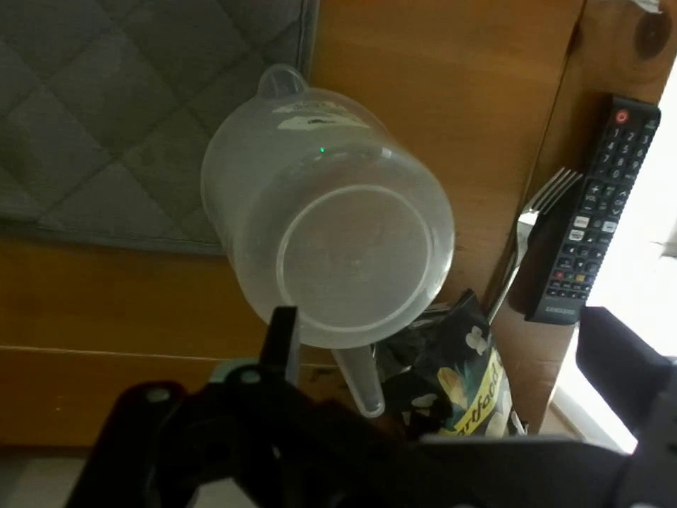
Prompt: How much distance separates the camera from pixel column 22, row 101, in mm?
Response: ~295 millimetres

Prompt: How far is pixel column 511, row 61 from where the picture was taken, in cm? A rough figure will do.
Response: ~34 centimetres

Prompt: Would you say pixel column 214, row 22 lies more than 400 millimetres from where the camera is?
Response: no

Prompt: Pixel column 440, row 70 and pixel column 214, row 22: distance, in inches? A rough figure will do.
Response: ~6 inches

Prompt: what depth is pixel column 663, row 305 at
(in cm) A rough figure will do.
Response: ~150 centimetres

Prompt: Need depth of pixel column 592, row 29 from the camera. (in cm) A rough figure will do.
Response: ~34 centimetres

